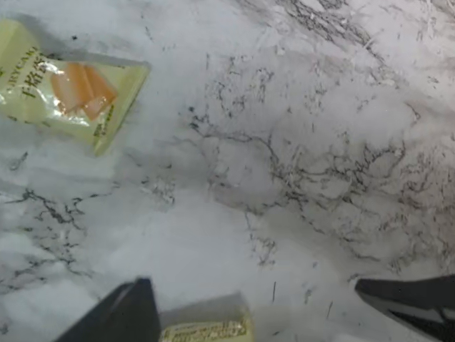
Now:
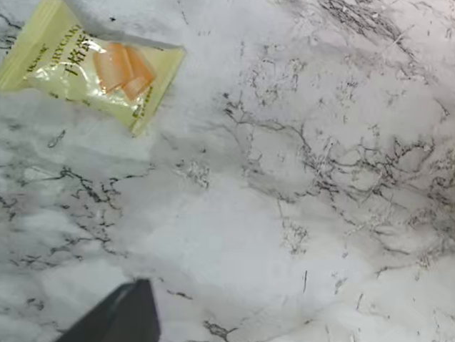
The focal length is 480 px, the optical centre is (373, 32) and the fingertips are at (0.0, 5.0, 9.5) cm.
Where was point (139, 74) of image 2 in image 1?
[99, 93]
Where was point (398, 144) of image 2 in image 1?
[368, 150]
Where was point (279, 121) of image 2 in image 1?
[246, 132]
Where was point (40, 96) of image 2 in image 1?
[0, 119]
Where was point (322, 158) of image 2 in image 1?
[290, 168]
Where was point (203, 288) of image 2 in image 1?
[170, 304]
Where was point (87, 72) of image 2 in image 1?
[45, 94]
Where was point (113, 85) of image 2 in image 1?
[72, 106]
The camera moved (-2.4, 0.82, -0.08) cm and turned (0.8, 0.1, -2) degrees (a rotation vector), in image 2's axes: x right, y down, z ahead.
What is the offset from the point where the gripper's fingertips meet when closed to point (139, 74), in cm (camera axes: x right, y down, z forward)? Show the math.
In image 1: (99, 93)
Lens distortion: small
Corrected for the turn = (99, 93) rotated by (-0.8, -0.1, 2) degrees = (95, 90)
Disparity in x = 95 - 139 = -44 px
Pixels from centre = 95 - 373 = -278 px
Depth = (focal length × move right - pixels from centre × move ahead) / disparity = (480 × (-2.4) - (-278) × (-0.08)) / (-44) = (-1152 - 22.24) / (-44) = -1174.24 / (-44) = 26.7 cm
Right of the camera ≈ -13.0 cm
Down from the camera ≈ 2.1 cm
From the fingertips = (right, down, depth) - fingertips = (-13.0, 2.1, 26.7) - (0.0, 5.0, 9.5) = (-13.0, -2.9, 17.2) cm
Between the fingers? no
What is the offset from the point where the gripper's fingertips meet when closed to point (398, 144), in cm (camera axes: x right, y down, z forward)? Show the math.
In image 1: (368, 150)
Lens distortion: small
Corrected for the turn = (368, 150) rotated by (-0.8, -0.1, 2) degrees = (363, 157)
Disparity in x = 363 - 398 = -35 px
Pixels from centre = 363 - 373 = -10 px
Depth = (focal length × move right - pixels from centre × move ahead) / disparity = (480 × (-2.4) - (-10) × (-0.08)) / (-35) = (-1152 - 0.8) / (-35) = -1152.8 / (-35) = 32.9 cm
Right of the camera ≈ 1.7 cm
Down from the camera ≈ 7.1 cm
From the fingertips = (right, down, depth) - fingertips = (1.7, 7.1, 32.9) - (0.0, 5.0, 9.5) = (1.7, 2.1, 23.4) cm
Between the fingers? no
